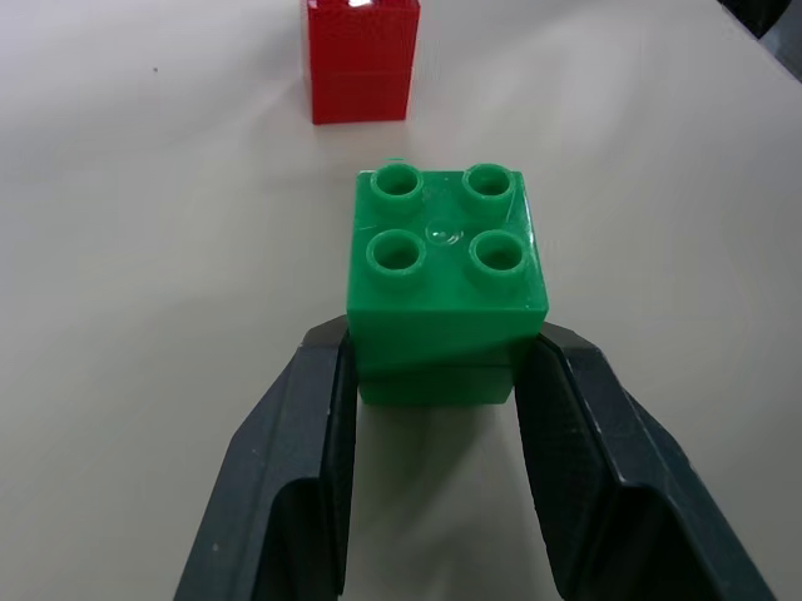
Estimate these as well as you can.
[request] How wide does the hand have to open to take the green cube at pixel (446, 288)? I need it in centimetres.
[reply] 3.2 centimetres.
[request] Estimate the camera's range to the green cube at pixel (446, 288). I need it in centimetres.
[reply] 8.0 centimetres.
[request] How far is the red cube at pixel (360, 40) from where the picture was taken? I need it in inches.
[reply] 5.9 inches.
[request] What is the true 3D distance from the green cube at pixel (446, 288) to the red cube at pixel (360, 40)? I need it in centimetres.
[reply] 10.5 centimetres.
